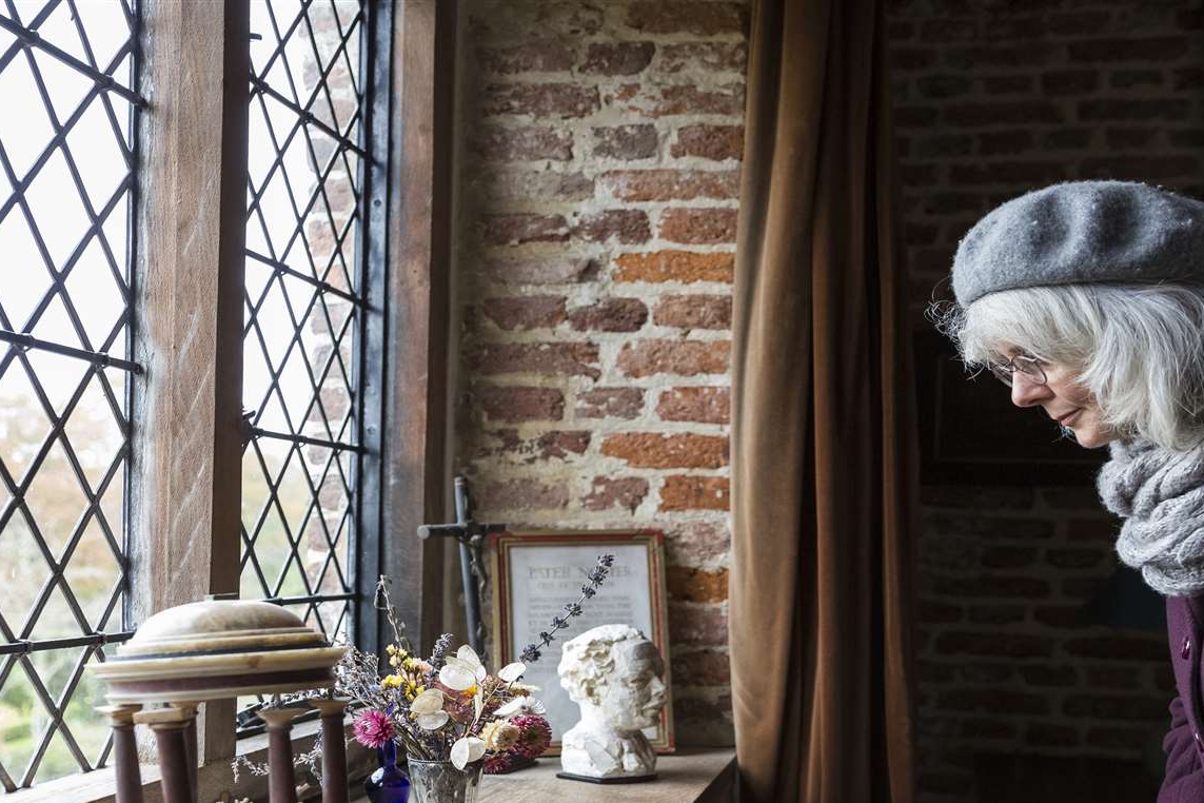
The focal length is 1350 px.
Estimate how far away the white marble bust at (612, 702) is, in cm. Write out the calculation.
Edges: (614, 623), (614, 779)
Real size ≈ 29.9 cm
Size in pixels = 779 - 623 = 156 px
Depth = focal length * real size / size in pixels = 1350 * 29.9 / 156 = 258.8 cm
